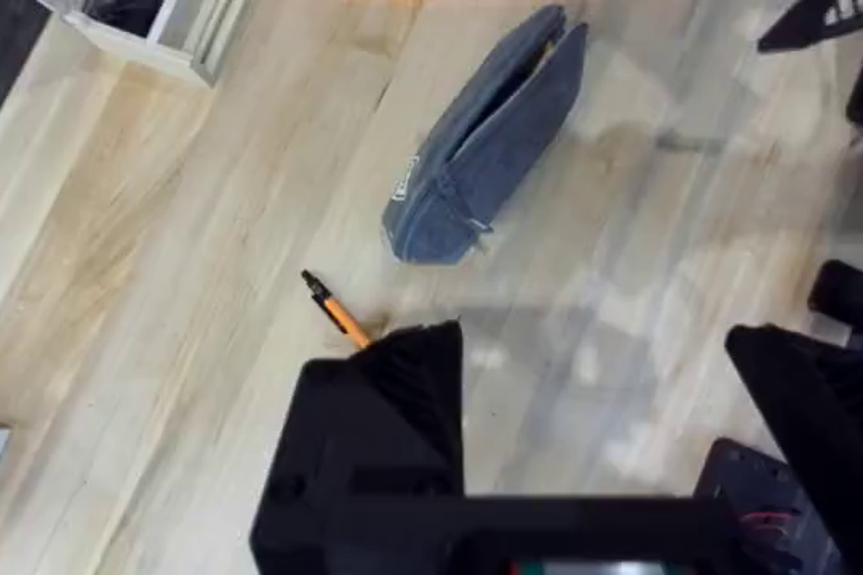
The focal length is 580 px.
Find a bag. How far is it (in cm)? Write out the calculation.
Location: (497, 126)
Edges: (404, 260), (563, 32)
Span in pixels = sqrt((563 - 404)^2 + (260 - 32)^2) = 278 px
Physical span ≈ 22.0 cm
Distance = focal length * physical span / span in pixels = 580 * 22.0 / 278 = 45.9 cm
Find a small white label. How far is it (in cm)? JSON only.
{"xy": [398, 194], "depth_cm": 46.5}
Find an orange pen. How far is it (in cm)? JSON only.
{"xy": [325, 297], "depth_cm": 49.1}
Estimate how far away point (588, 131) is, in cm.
51.1
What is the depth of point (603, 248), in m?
0.499
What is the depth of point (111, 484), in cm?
48.8
